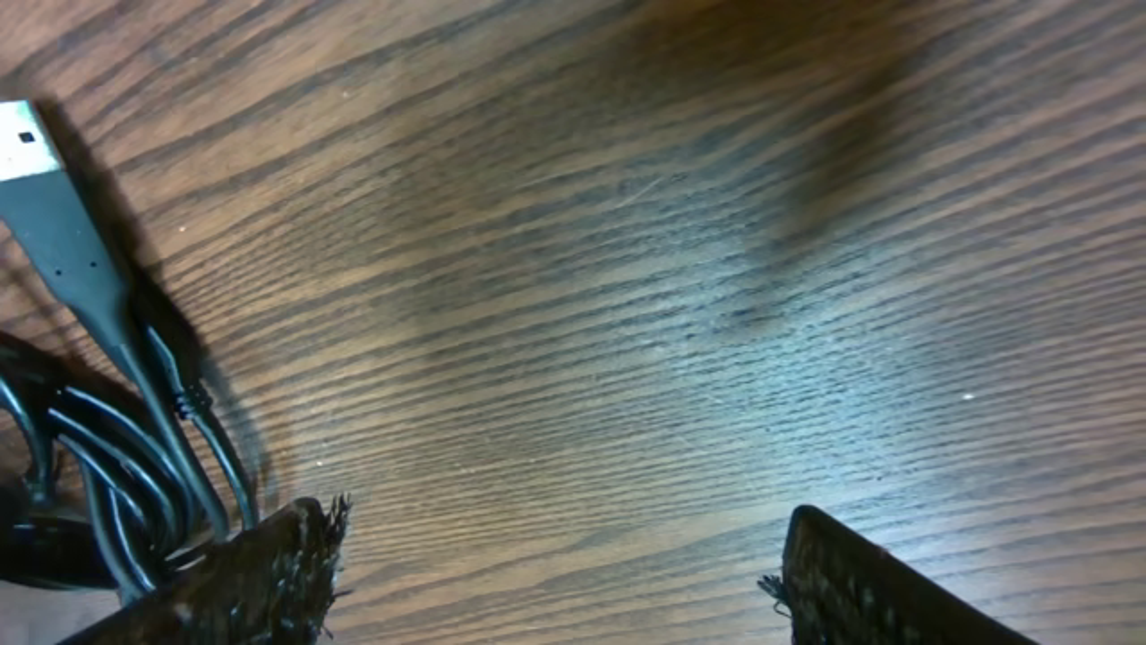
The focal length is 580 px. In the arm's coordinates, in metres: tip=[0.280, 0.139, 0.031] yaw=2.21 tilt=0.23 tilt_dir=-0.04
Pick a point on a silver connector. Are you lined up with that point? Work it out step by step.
Silver connector: pixel (38, 153)
Going straight down, the gripper lands at: (595, 376)
Gap right in the picture ≈ -0.112 m
Gap up in the picture ≈ 0.044 m
Picture right, in the arm's axes = (cos(yaw), sin(yaw)) = (cos(2.21), sin(2.21)) = (-0.597, 0.803)
Picture up, in the arm's axes = (-sin(yaw), cos(yaw)) = (-0.803, -0.597)
Move = gap right × picture right + gap up × picture up = -0.112 × (-0.597, 0.803) + 0.044 × (-0.803, -0.597) = (0.032, -0.116) m
Goal = tip + move = (0.280, 0.139) + (0.032, -0.116) = (0.312, 0.023) m
Length of the move = √(0.032² + (-0.116)²) = 0.120 m
Lined up (within 0.02 m)? 0.120 ≥ 0.02, so no
